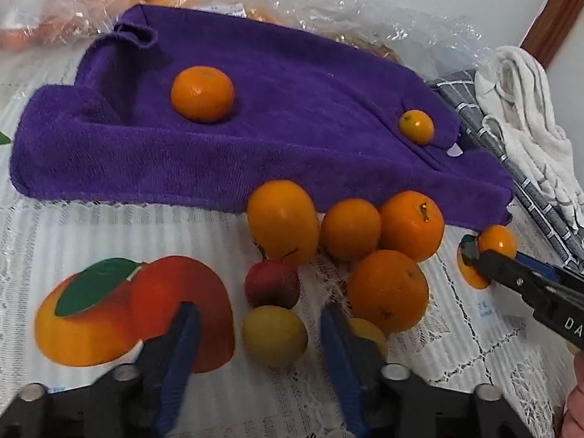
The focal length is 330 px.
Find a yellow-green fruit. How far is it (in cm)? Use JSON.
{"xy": [275, 334], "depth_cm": 11.4}
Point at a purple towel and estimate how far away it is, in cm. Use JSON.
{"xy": [319, 107], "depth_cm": 25.5}
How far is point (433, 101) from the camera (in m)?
0.312
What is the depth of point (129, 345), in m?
0.112
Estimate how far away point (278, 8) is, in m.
0.296
